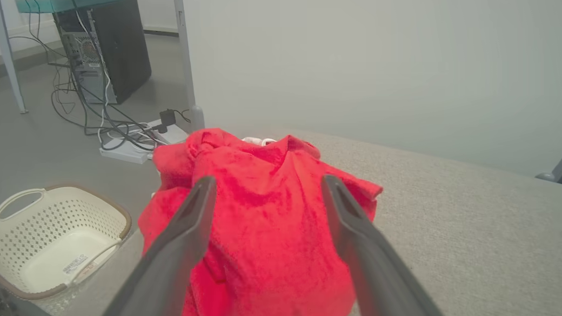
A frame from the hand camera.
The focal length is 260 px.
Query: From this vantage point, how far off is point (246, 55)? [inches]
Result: Point (246, 55) sits about 27.5 inches away.
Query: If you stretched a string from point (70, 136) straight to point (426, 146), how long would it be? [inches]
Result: Just about 56.8 inches.
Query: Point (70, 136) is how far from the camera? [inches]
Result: Looks like 46.7 inches.
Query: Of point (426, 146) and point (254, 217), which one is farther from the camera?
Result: Point (426, 146) is deeper.
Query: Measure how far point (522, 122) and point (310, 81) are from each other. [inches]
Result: 19.3 inches
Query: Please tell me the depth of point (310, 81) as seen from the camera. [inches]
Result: I'd estimate 27.1 inches.
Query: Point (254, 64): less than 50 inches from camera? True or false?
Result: true
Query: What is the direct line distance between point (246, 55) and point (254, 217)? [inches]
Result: Looks like 23.9 inches.
